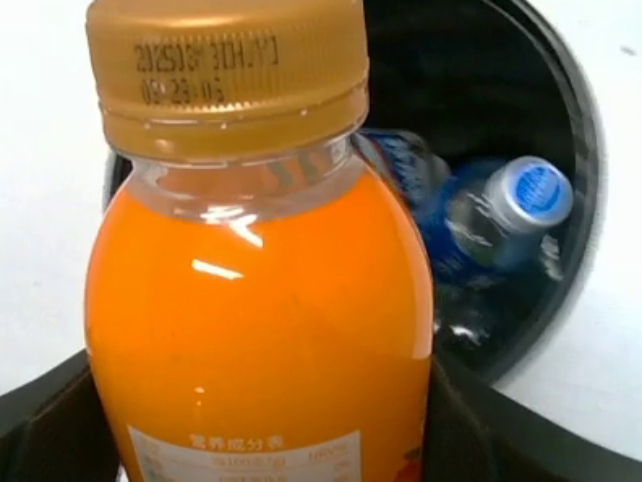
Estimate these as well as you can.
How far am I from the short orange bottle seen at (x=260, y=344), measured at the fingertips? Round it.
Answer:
~5 centimeters
